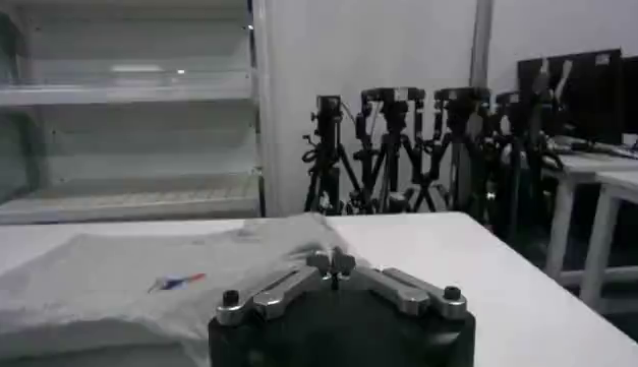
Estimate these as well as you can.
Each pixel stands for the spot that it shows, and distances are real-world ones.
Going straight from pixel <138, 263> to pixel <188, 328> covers 10.0 inches.
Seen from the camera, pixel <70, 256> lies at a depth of 23.6 inches.
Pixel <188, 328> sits 14.7 inches from the camera.
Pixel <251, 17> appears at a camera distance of 36.5 inches.
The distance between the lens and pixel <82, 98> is 41.3 inches.
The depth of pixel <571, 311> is 16.0 inches.
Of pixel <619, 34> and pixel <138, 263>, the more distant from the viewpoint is pixel <619, 34>.
